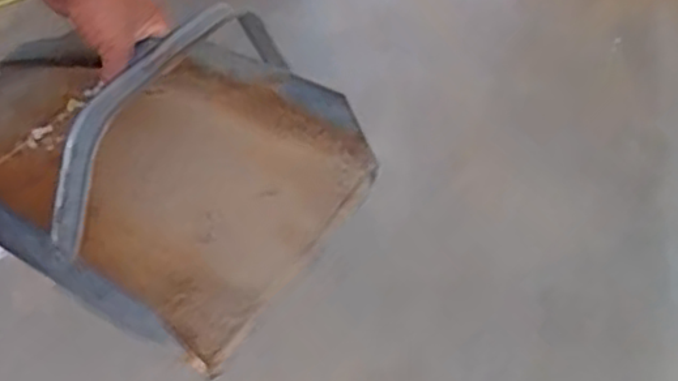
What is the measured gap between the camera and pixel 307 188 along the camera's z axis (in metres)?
0.68

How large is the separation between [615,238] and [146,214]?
38.94 inches

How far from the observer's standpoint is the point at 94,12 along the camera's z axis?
1.702 ft

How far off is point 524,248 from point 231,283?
882 millimetres

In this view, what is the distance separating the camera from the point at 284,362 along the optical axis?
110.9cm

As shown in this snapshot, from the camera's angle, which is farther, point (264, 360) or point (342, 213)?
point (264, 360)

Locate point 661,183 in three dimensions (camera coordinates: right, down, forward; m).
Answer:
(0.576, -0.013, 1.464)

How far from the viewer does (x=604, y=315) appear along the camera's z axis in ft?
4.23

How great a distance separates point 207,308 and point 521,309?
31.87 inches

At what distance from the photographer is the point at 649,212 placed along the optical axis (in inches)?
56.53

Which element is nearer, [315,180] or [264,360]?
[315,180]

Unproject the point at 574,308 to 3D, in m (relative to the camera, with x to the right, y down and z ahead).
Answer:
(0.372, 0.187, 1.303)

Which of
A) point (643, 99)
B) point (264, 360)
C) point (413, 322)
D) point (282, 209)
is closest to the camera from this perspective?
point (282, 209)

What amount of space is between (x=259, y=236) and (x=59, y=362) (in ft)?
1.47

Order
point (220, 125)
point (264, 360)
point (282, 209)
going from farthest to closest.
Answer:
point (264, 360) → point (220, 125) → point (282, 209)

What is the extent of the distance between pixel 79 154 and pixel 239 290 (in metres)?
0.17

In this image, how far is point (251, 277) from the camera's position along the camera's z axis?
63.3cm

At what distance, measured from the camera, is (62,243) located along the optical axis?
1.742 feet

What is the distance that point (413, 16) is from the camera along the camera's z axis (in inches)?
70.91

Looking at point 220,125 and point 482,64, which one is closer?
point 220,125

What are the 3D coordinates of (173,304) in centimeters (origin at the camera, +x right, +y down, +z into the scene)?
(-12.1, 8.3, 59.5)

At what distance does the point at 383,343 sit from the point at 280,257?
24.07 inches

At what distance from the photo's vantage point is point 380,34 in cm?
177.1
